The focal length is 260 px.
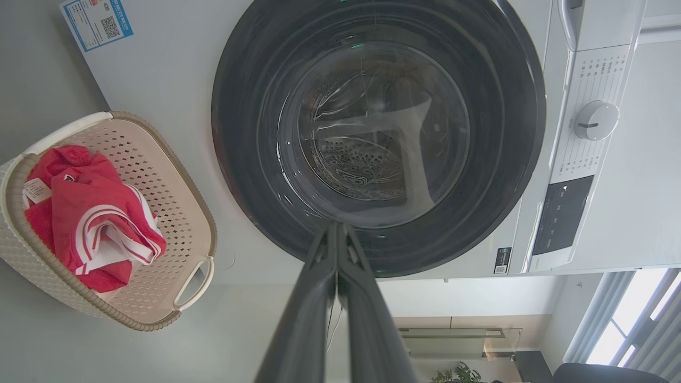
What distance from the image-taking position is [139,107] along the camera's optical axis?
386 mm

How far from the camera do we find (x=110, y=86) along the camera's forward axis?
374 mm

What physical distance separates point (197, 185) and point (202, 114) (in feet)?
0.41

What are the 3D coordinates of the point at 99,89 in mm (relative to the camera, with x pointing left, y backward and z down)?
(382, -389, -185)

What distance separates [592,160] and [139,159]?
2.209 ft

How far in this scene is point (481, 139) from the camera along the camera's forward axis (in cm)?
34.6

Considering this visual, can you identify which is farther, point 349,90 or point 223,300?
point 223,300

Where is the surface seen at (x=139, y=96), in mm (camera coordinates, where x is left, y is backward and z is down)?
(306, -379, -166)

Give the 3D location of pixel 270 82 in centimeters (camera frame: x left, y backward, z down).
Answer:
(9.7, -34.9, -16.8)

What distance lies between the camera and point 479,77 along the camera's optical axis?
0.32 m

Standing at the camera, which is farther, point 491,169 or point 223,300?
point 223,300

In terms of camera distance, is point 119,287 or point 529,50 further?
point 119,287

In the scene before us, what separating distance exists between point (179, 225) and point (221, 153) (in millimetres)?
174

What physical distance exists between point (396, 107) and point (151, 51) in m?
0.36

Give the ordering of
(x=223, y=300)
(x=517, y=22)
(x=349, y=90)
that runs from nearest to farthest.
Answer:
(x=517, y=22) → (x=349, y=90) → (x=223, y=300)

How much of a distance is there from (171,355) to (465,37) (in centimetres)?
74.6

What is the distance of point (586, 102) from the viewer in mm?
330

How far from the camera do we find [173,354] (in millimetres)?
526

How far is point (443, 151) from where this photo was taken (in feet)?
1.27

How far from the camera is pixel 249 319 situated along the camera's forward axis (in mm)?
840

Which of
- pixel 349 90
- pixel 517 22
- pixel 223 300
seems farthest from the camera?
pixel 223 300

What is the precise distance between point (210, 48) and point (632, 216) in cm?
71.5

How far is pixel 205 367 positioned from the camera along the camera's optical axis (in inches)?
24.14
